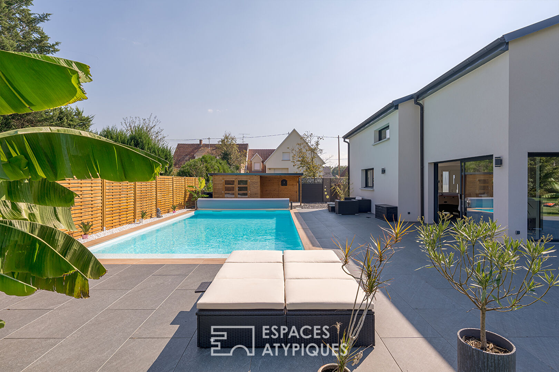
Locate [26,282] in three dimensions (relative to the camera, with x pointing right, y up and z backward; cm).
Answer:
(-201, -77, -219)

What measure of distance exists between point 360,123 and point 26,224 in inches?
608

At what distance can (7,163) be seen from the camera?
1.88 meters

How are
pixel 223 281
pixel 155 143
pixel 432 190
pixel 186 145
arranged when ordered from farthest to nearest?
1. pixel 186 145
2. pixel 155 143
3. pixel 432 190
4. pixel 223 281

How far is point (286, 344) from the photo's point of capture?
283cm

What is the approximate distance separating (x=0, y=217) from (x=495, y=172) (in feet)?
30.3

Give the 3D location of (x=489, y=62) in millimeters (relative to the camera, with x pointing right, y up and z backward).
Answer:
(5514, 3245, -7254)

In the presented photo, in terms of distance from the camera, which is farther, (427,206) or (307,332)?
(427,206)

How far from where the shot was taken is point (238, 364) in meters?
2.55

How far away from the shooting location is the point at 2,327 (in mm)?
1940

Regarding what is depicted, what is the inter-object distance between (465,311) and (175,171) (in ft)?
87.0

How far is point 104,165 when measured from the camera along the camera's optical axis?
2.25 metres

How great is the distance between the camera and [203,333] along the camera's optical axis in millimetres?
2787

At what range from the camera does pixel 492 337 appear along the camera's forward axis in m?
2.20

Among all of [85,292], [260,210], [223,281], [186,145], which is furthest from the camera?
[186,145]

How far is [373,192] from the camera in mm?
14555

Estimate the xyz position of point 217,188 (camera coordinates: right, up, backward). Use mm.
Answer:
(-4475, -187, -19922)

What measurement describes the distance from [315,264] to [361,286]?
729 mm

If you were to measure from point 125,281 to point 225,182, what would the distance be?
15.4 metres

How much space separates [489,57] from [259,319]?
834cm

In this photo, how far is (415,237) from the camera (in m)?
8.39

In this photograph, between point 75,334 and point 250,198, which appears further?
point 250,198

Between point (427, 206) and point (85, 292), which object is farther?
point (427, 206)
